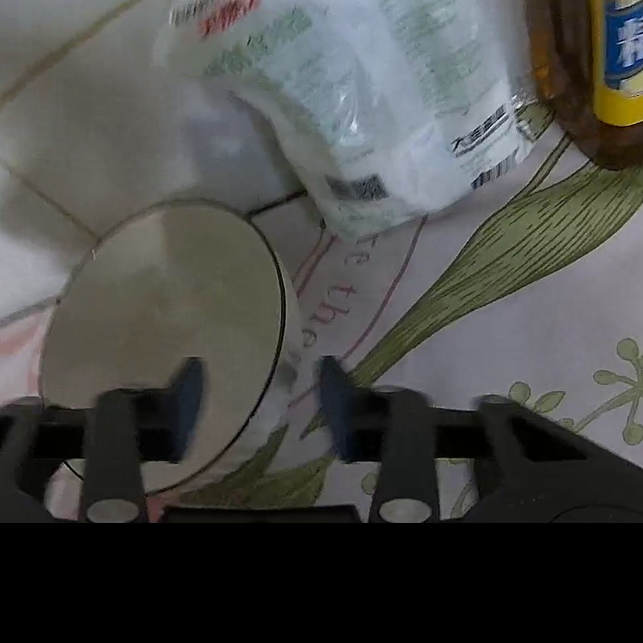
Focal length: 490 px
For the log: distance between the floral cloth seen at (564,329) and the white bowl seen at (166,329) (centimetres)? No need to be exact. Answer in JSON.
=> {"answer_cm": 16}
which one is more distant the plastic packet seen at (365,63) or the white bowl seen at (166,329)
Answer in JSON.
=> {"answer": "white bowl"}
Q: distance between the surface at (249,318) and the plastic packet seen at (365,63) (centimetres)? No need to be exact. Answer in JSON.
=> {"answer_cm": 9}
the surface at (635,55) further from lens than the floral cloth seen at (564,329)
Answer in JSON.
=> {"answer": false}
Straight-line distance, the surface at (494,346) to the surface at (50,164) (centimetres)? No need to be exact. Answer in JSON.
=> {"answer_cm": 22}
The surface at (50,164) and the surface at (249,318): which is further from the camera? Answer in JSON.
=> {"answer": "surface at (50,164)"}
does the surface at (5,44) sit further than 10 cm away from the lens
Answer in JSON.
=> {"answer": true}
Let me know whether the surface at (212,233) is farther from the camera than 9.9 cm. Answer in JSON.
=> {"answer": true}
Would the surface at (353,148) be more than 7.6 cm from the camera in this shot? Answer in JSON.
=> {"answer": true}
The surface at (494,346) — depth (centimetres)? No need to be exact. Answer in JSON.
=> {"answer_cm": 18}
